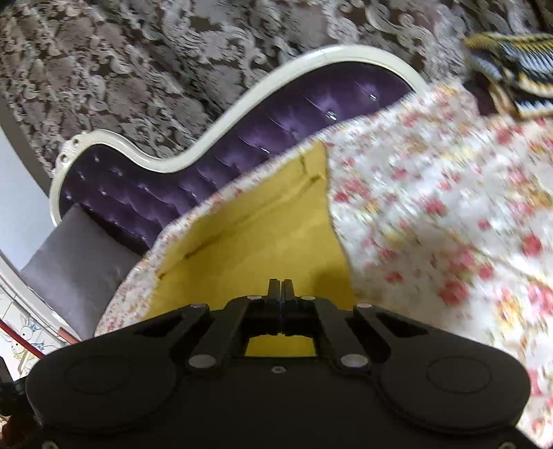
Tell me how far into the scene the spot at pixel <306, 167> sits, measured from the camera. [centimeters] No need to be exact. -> 44
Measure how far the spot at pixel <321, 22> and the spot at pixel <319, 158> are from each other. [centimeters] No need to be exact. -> 33
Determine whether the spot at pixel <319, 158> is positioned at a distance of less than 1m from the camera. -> yes
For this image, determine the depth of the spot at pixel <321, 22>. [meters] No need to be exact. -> 0.43
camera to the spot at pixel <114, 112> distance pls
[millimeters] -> 644
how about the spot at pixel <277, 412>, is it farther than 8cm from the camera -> no
